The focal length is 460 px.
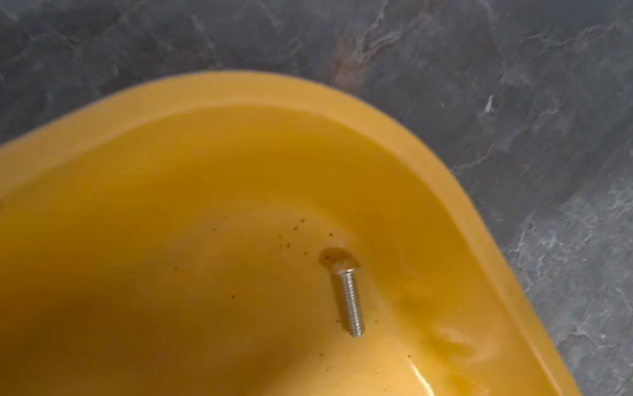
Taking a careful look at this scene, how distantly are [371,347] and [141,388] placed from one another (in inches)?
2.69

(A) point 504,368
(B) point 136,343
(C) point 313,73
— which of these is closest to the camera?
(A) point 504,368

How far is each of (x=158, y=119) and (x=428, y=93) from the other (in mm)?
109

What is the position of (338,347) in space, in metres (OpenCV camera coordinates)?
(0.007, 0.046, 0.151)

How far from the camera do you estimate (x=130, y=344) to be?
0.143m

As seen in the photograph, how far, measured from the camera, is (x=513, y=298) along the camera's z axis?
0.322 feet

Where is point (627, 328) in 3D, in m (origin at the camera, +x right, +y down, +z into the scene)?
(0.136, 0.053, 0.174)

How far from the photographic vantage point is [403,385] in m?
0.151

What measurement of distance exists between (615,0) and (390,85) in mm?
117

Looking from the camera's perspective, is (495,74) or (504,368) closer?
(504,368)

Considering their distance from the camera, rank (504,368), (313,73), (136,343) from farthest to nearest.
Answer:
(313,73) > (136,343) > (504,368)

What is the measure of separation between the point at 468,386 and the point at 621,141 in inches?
5.01

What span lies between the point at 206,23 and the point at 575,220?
15.1 centimetres

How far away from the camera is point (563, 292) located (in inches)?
6.73

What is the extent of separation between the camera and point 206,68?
161 mm

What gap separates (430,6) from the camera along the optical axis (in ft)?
0.581

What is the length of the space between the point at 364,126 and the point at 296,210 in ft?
0.203

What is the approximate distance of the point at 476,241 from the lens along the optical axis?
3.88 inches

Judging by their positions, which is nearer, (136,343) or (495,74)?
(136,343)

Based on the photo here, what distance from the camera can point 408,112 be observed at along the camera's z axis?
0.558 ft

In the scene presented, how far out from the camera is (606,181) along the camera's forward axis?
0.596ft

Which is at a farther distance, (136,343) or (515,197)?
(515,197)

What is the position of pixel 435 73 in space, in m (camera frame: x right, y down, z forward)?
(0.045, -0.043, 0.174)
